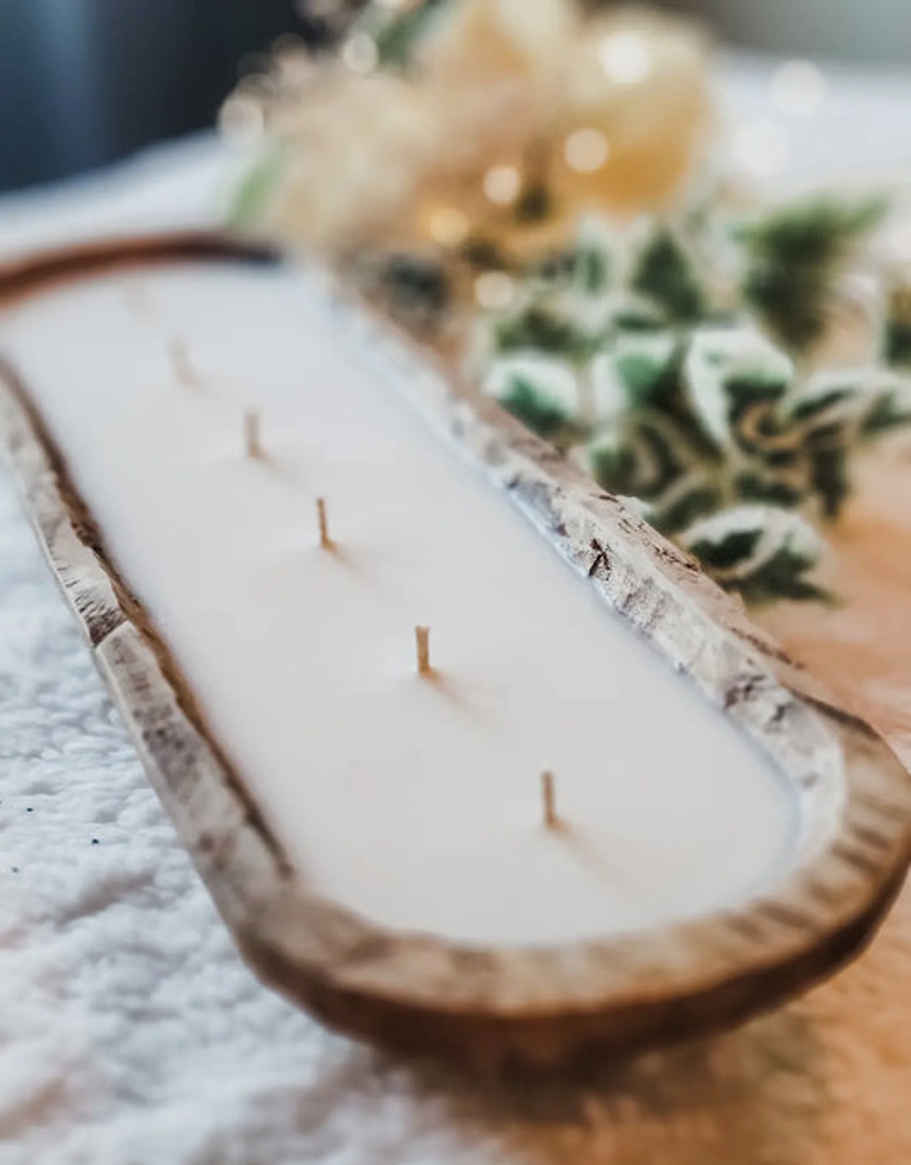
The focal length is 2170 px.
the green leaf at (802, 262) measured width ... 4 cm
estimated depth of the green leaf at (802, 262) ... 83 cm
